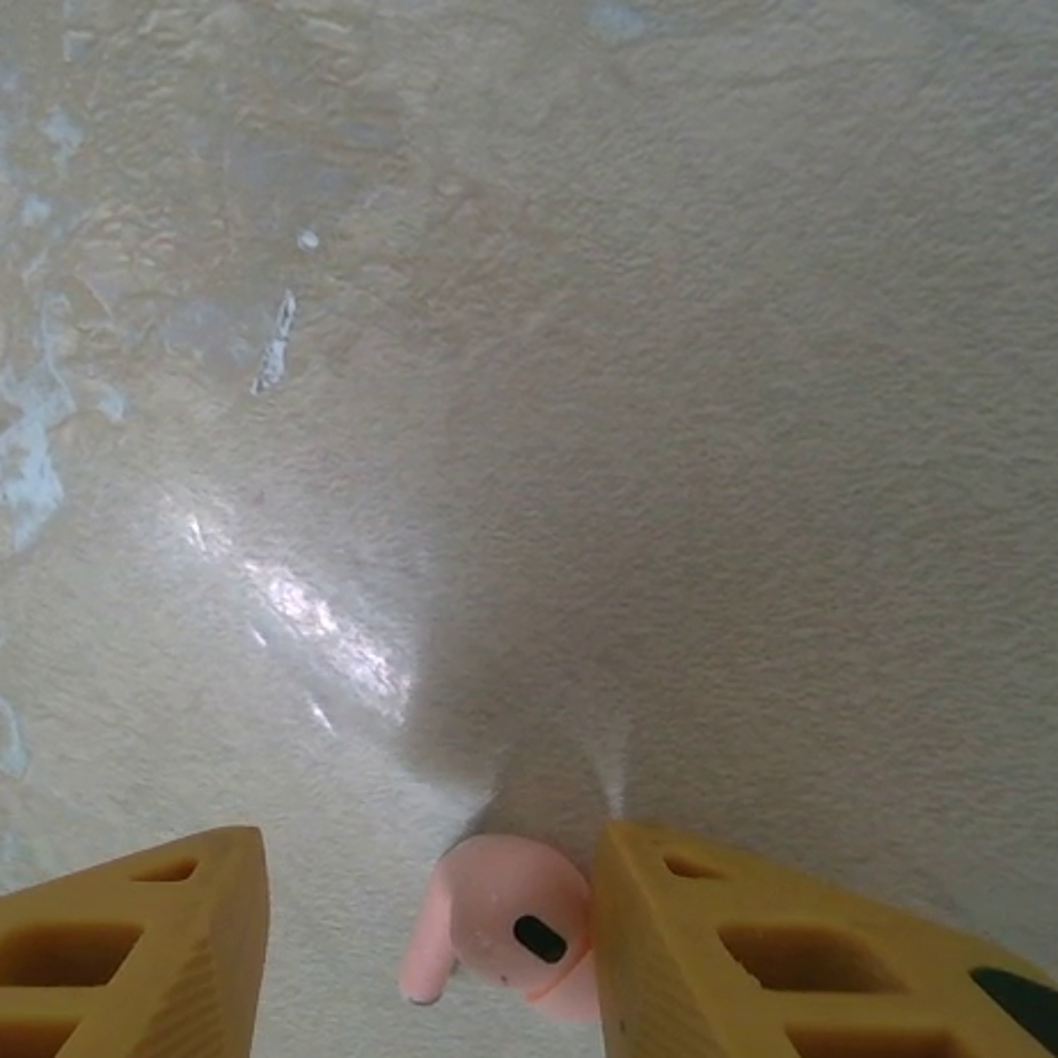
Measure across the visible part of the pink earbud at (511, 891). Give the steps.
True size ~ 1.5 cm
Opposite edges: (501, 983), (517, 837)
Size in the image = sqrt((517 - 501)**2 + (983 - 837)**2) = 147 px
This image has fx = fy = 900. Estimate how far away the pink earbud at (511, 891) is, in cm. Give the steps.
Distance = focal length * true size / size in the image = 900 * 1.5 / 147 = 9.2 cm
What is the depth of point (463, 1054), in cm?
11.5
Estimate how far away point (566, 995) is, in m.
0.095
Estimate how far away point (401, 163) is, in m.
0.091
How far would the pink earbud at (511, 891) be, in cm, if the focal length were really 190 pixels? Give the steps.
Distance = focal length * true size / size in the image = 190 * 1.5 / 147 = 1.9 cm
